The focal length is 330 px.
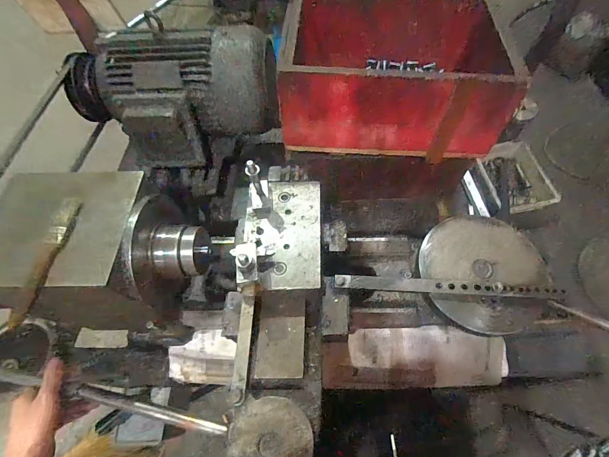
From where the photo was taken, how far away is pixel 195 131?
613 millimetres

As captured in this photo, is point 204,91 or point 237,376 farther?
point 204,91

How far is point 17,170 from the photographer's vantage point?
0.53 m

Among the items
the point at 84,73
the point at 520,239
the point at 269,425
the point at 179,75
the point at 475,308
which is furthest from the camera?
the point at 84,73

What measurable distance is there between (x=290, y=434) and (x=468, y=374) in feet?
1.12

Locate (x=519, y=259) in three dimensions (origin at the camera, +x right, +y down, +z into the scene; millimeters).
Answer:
(339, 48, 500)

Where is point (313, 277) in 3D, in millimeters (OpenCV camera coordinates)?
(14, 68, 455)

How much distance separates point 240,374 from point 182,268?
15.4cm

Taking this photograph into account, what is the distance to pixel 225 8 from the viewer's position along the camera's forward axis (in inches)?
47.69

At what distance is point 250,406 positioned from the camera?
415 millimetres

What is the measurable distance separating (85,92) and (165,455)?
1166 mm

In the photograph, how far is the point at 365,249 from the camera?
1.830 ft

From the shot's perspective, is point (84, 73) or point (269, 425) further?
point (84, 73)

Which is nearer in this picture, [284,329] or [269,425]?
[269,425]

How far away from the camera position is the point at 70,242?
0.40 metres

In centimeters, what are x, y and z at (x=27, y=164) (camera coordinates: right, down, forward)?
(-42.3, -9.8, 54.1)

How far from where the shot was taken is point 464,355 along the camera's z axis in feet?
1.79

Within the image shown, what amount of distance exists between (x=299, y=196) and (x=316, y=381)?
26.9 centimetres

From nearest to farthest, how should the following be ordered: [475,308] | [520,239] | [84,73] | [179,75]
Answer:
1. [475,308]
2. [520,239]
3. [179,75]
4. [84,73]

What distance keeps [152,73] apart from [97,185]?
0.27 metres

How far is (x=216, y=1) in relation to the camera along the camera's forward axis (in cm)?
119.6

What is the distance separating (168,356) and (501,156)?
0.82m

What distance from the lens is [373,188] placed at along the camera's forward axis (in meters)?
0.72
